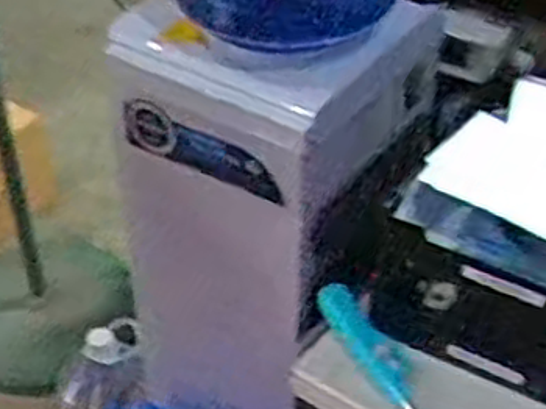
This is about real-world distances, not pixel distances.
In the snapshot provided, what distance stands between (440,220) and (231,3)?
392 mm

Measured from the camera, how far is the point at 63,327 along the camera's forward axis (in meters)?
2.294

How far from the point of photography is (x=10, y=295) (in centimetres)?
232.1

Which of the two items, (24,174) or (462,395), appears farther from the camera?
(24,174)

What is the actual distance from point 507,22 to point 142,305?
824 mm

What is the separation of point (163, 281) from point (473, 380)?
2.878ft

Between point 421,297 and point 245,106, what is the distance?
30.6cm

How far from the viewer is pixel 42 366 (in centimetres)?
232.3

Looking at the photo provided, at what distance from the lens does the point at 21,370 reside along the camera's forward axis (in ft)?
7.603

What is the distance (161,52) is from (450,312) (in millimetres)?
463

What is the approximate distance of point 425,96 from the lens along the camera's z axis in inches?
48.01

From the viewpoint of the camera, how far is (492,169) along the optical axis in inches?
36.94

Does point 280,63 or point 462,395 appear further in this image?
point 280,63

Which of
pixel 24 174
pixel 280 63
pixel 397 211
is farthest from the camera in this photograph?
pixel 24 174

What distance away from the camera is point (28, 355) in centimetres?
231.2

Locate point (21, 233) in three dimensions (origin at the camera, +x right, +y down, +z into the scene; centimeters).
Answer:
(-61.3, 7.1, 240.2)

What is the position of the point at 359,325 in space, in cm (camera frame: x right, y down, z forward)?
(8.6, 12.0, 97.6)

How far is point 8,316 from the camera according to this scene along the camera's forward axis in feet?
7.566

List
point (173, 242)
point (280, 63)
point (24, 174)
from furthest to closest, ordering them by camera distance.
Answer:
point (24, 174)
point (173, 242)
point (280, 63)

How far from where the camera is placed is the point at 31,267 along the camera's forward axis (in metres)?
2.385

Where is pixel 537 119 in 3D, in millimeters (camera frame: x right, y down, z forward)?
(249, -80, 939)

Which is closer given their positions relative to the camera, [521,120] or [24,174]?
[521,120]

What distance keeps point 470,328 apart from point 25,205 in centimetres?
170.9
